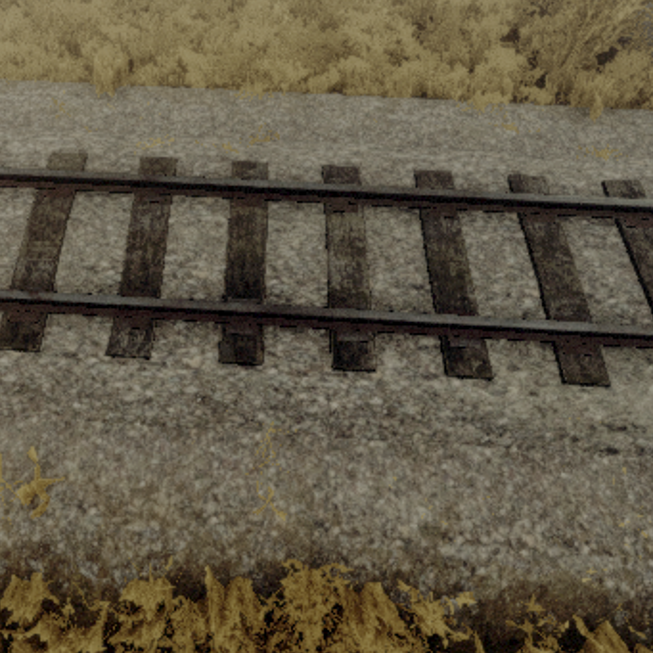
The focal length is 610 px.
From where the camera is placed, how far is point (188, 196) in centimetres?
640

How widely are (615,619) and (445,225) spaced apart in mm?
3695

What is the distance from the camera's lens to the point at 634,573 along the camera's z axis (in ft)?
18.4

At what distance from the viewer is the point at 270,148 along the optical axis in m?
7.04

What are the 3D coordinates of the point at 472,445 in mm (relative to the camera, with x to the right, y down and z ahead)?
(1200, 1002, 5819)

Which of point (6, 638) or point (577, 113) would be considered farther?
point (577, 113)

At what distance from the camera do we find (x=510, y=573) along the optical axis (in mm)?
5457

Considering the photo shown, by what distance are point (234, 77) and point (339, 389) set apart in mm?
4768

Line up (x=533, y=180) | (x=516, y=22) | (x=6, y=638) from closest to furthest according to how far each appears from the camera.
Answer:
(x=6, y=638), (x=533, y=180), (x=516, y=22)

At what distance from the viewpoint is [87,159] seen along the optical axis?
6.51 meters

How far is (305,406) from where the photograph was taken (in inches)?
221

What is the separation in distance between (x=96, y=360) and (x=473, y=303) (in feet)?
12.0

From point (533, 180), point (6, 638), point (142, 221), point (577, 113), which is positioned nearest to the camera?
point (6, 638)

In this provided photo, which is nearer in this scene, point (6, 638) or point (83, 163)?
point (6, 638)

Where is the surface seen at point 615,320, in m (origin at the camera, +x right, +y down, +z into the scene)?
(2.69, -0.10, 6.53)

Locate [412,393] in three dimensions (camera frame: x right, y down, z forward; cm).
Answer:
(71, 57, 580)

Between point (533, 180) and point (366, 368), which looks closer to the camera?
point (366, 368)

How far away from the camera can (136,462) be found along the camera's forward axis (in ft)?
17.1

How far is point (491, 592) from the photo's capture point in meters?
5.46

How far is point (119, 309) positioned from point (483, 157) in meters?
4.56

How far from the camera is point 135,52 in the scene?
8.15 metres

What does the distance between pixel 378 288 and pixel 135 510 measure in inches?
121

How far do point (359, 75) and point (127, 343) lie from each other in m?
5.29
